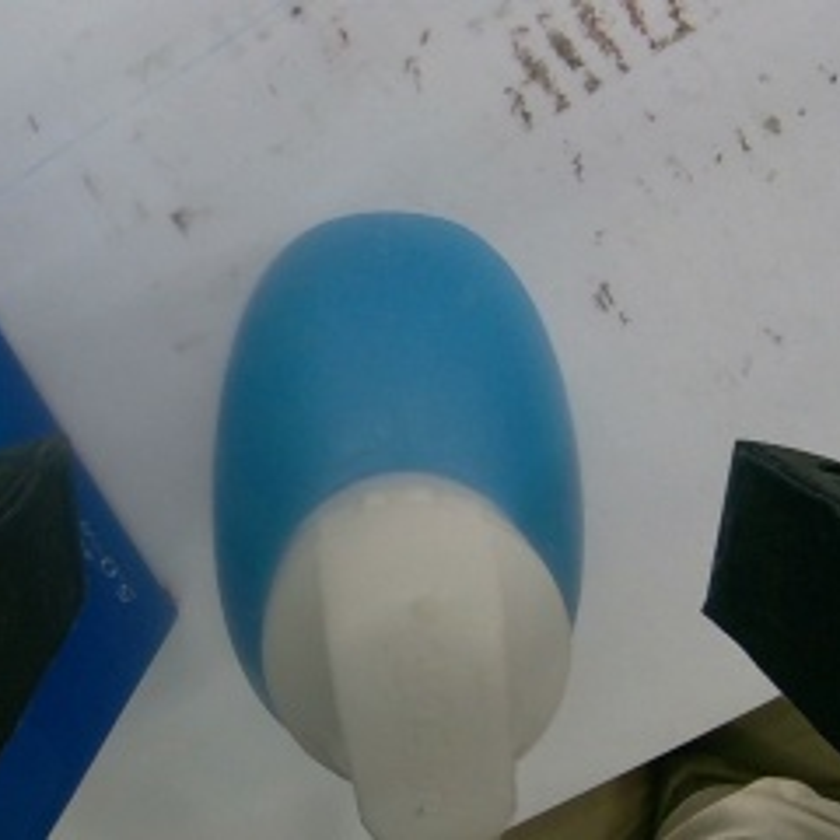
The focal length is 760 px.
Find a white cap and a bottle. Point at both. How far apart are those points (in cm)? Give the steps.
White cap: pixel (418, 645), depth ≈ 7.3 cm
Bottle: pixel (400, 351), depth ≈ 9.5 cm
Gap across the image ≈ 3.0 cm
Depth gap = 9.5 − 7.3 = 2.2 cm
Straight-line distance = √(gap across the image² + depth gap²) = √(3.0² + 2.2²) = 3.7 cm
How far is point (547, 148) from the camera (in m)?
0.249
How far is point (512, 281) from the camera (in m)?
0.251
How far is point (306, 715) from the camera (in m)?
0.078
